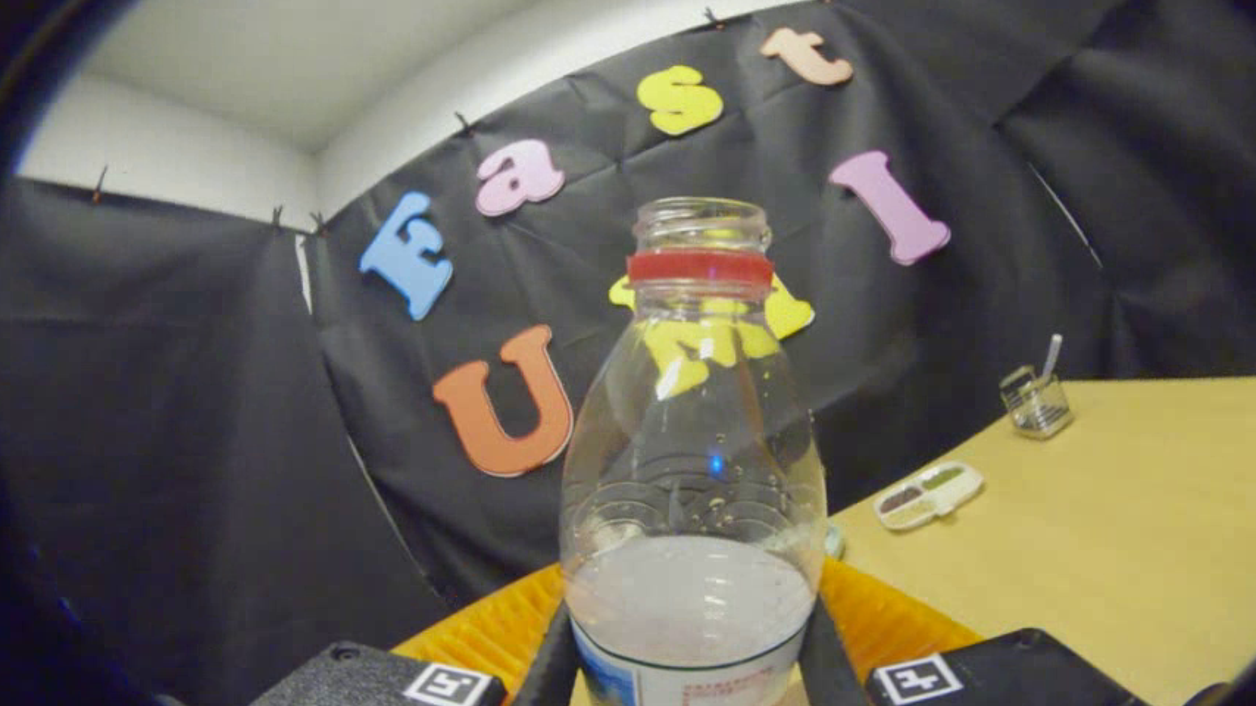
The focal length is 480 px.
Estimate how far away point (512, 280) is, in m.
1.02
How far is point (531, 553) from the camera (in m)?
0.90
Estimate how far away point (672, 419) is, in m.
0.09
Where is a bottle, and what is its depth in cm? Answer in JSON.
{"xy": [691, 509], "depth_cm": 8.7}
